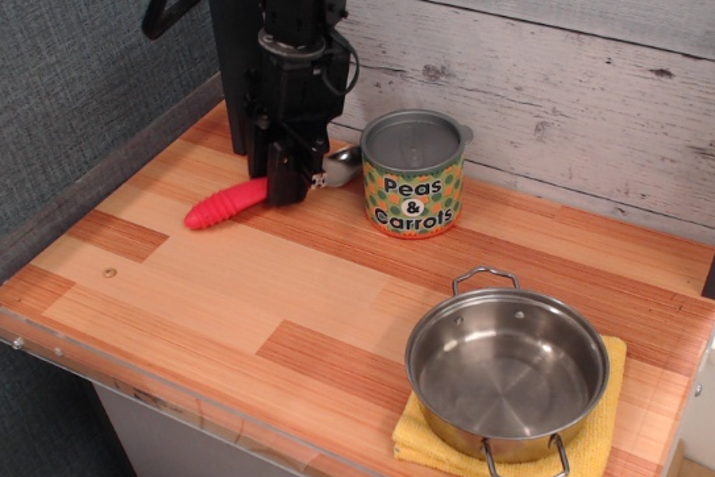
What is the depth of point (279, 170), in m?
0.505
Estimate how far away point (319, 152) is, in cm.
48.5
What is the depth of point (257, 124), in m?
0.524
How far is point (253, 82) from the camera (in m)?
0.522
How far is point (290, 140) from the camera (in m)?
0.503
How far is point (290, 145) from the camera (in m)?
0.500
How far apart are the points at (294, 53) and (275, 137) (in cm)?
6.9
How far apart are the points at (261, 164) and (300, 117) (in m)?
0.061
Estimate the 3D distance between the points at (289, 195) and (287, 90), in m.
0.076
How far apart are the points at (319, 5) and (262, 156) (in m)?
0.119
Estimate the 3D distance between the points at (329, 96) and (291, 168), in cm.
5.1
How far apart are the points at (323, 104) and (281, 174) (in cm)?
5.2
